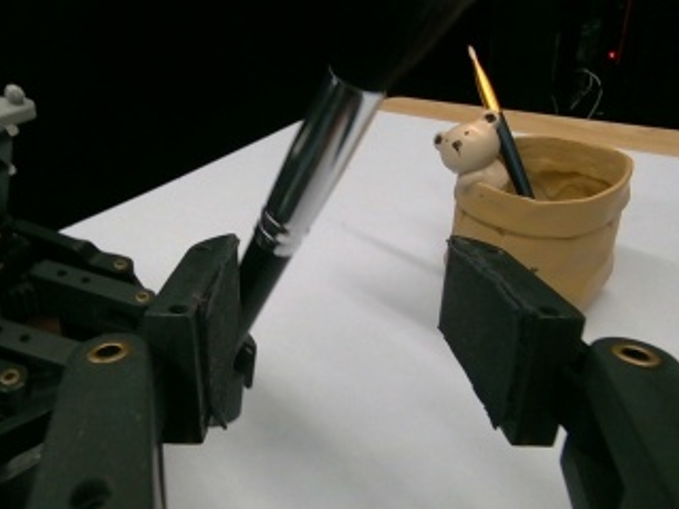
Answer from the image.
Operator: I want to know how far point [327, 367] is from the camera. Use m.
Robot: 0.249 meters
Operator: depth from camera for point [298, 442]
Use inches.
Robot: 8.4 inches
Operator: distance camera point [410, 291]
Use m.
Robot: 0.289 meters
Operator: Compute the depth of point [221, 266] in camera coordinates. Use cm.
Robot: 8.8 centimeters
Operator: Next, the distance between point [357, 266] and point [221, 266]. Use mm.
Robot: 235 millimeters
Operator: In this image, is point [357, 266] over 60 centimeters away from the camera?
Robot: nope
